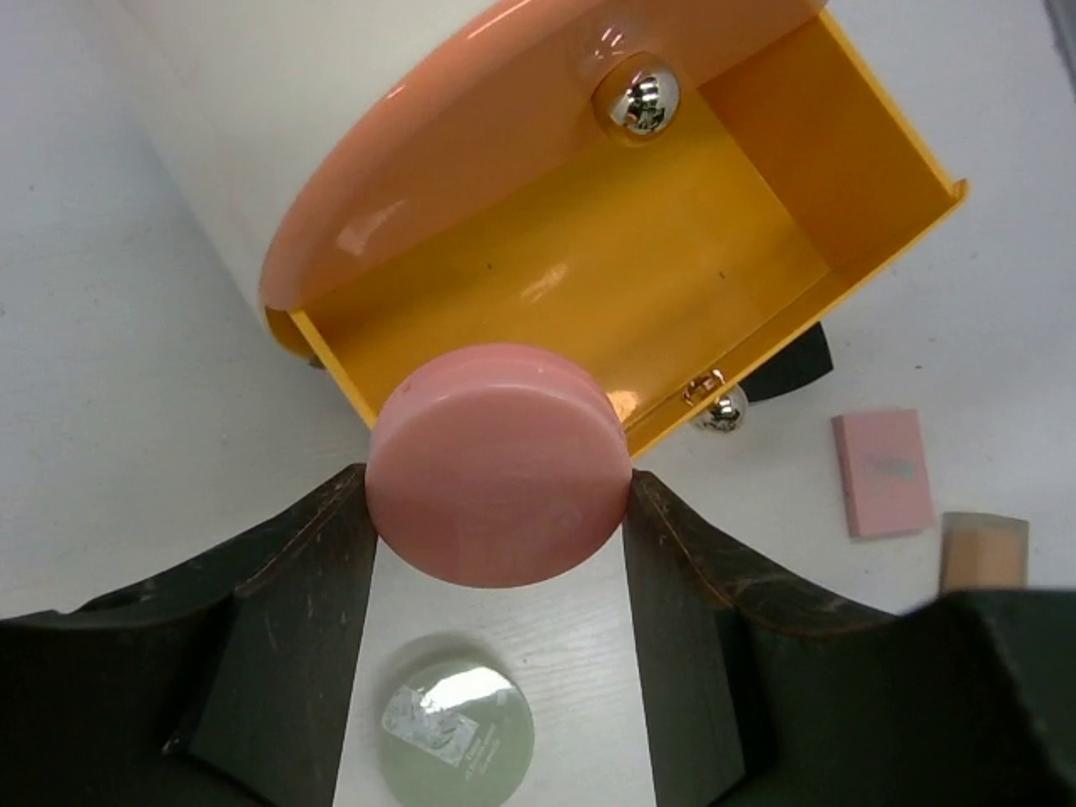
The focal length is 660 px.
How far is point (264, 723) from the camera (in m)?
0.082
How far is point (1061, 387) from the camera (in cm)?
43.6
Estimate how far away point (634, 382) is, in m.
0.280
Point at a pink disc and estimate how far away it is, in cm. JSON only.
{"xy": [498, 471], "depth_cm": 13.1}
